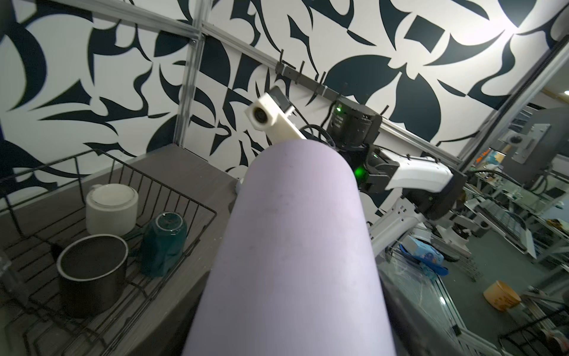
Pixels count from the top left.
Q1. Which is at less depth: point (205, 197) or point (324, 191)?
A1. Point (324, 191)

Q2. Give me the depth of point (199, 156). No need to be exact.
A2. 917mm

Q3. how about point (506, 132), is it farther than 300mm from the camera
(yes/no)
A3. Yes

Q4. Need depth of point (332, 179) from the camera. No need to be exact.
A4. 98mm

Q5. need distance point (136, 338) to point (313, 17)
No need to be exact.
A5. 776mm

Q6. At what distance from the camera does point (136, 338) appear? No need to be exact.
A6. 67mm

